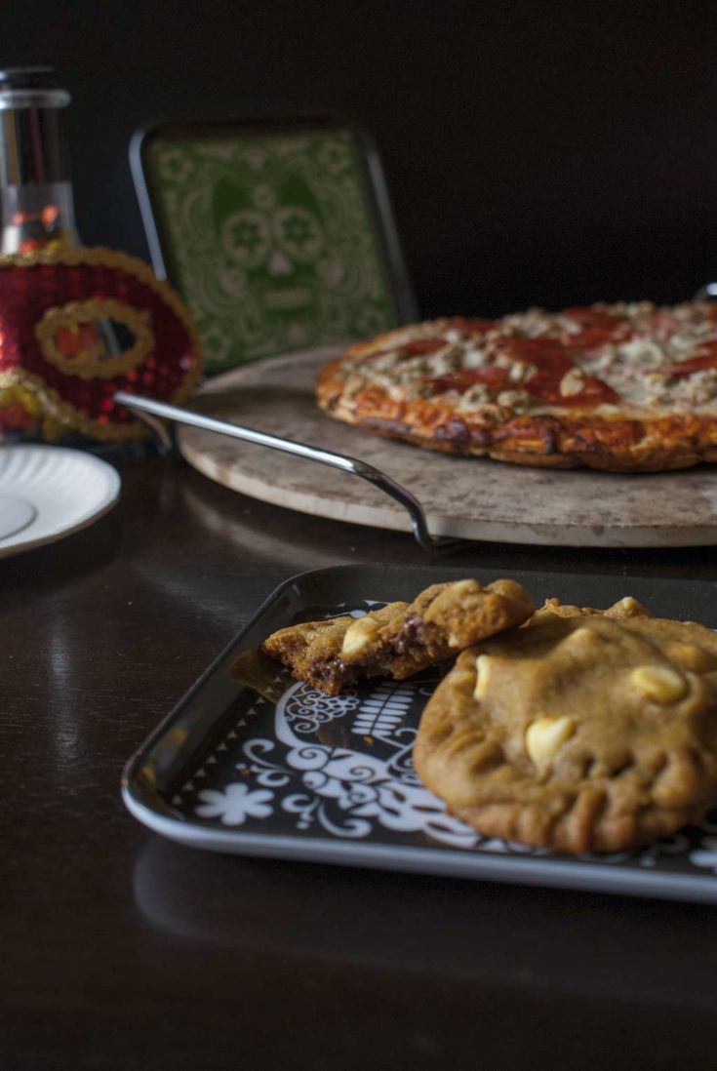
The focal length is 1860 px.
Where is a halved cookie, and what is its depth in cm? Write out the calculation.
Pixel: (399, 633)
Opposite edges: (272, 656), (532, 601)
Apparent size = √((532 - 272)² + (656 - 601)²) = 266 px
Actual size ≈ 7.3 cm
Depth = focal length × actual size / apparent size = 1860 × 7.3 / 266 = 51.0 cm
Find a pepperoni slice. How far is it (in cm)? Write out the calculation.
Pixel: (554, 395)
Opposite edges: (521, 385), (618, 396)
Apparent size = √((618 - 521)² + (396 - 385)²) = 98 px
Actual size ≈ 4.0 cm
Depth = focal length × actual size / apparent size = 1860 × 4.0 / 98 = 75.9 cm
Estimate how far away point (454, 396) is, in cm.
76.1
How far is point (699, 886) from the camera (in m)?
0.446
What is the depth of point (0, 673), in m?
0.589
